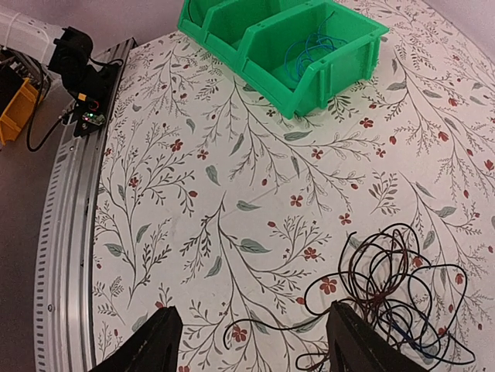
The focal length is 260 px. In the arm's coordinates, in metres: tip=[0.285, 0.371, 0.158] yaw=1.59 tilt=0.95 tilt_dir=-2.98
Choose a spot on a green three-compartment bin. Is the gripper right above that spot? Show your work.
Green three-compartment bin: pixel (250, 34)
Where the gripper would land: (284, 316)
Offset right in the picture: about -0.008 m
Offset up in the picture: about 0.324 m
Picture right, in the arm's axes = (cos(yaw), sin(yaw)) = (cos(1.59), sin(1.59)) = (-0.019, 1.000)
Picture up, in the arm's axes = (-sin(yaw), cos(yaw)) = (-1.000, -0.019)
Move = offset right * picture right + offset up * picture up = -0.008 * (-0.019, 1.000) + 0.324 * (-1.000, -0.019) = (-0.324, -0.014) m
Target = tip + move = (0.285, 0.371) + (-0.324, -0.014) = (-0.039, 0.357) m
Distance to move = sqrt((-0.324)^2 + (-0.014)^2) = 0.324 m
Lined up (within 0.02 m)? 0.324 >= 0.02, so no
